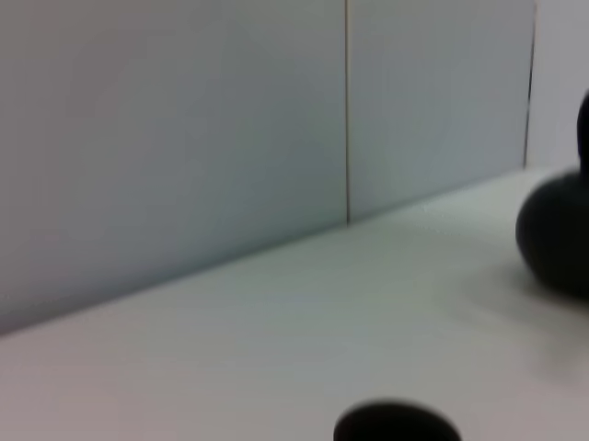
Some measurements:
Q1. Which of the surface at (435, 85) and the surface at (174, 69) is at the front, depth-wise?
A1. the surface at (174, 69)

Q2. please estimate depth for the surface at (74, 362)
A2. 14.4 inches

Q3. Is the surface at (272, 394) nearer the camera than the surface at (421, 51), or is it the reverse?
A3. the surface at (272, 394)

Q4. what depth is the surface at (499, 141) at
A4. 32.7 inches

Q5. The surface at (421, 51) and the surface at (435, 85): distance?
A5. 2.1 inches

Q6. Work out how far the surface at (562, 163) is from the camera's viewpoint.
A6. 33.5 inches

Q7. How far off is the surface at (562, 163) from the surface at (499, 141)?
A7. 4.3 inches

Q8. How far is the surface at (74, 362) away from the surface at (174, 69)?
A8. 9.6 inches

